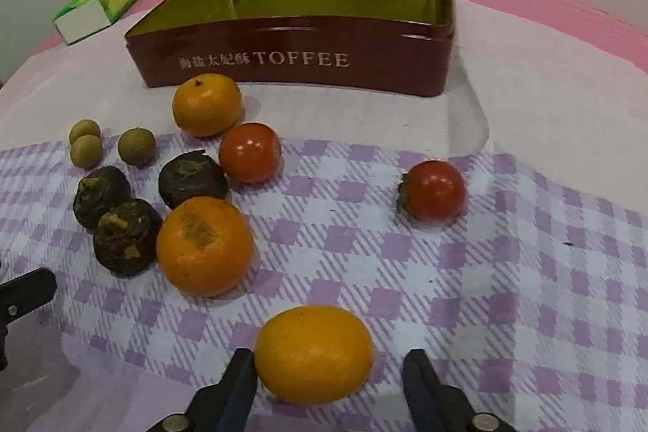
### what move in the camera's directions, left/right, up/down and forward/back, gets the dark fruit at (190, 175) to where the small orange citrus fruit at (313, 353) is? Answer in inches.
Right 2.4 inches, then down 2.7 inches, then back 1.8 inches.

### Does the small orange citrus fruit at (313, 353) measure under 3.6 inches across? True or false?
True.

